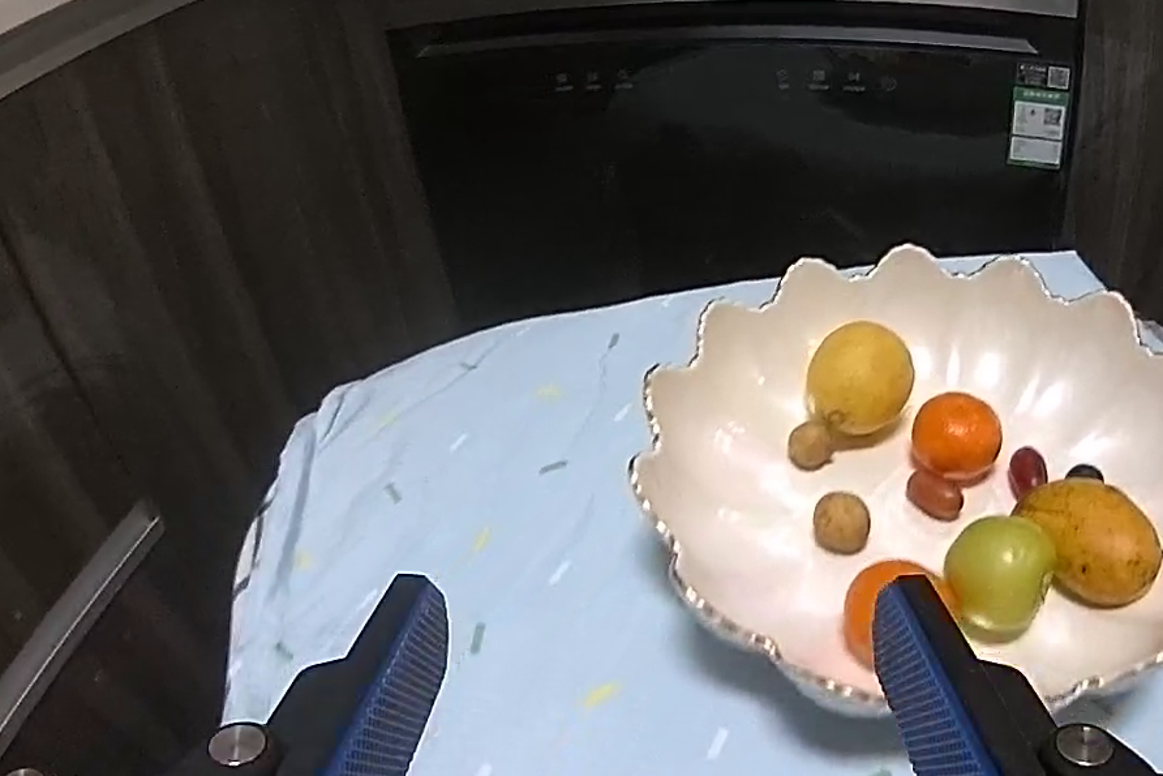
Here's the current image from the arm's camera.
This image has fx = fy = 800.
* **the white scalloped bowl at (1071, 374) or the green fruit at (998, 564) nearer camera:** the green fruit
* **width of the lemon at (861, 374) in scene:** 2 in
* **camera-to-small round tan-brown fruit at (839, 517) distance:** 14 in
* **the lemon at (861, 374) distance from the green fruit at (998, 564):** 5 in
